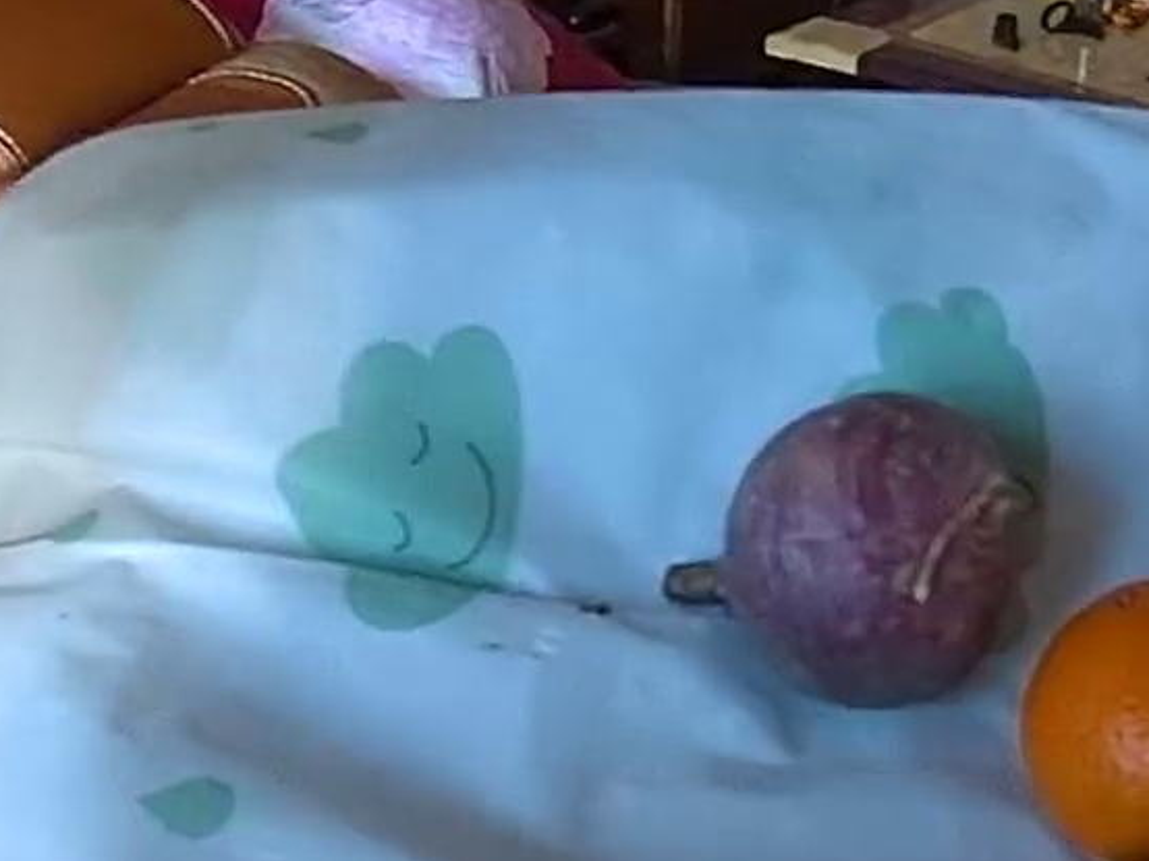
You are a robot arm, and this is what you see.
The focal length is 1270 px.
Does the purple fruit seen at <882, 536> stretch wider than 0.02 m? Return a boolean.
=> true
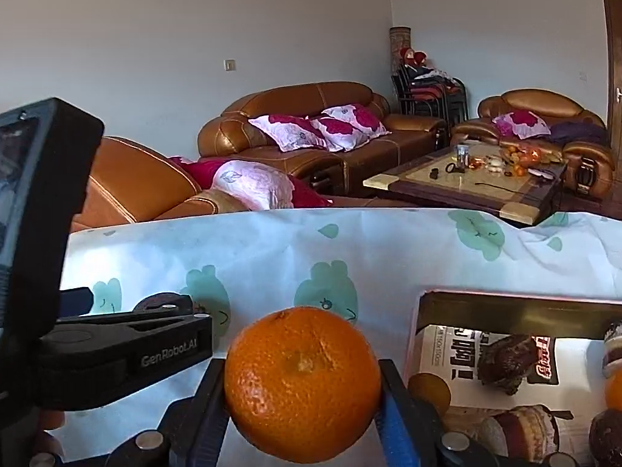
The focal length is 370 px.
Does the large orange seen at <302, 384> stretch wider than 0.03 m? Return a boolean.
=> true
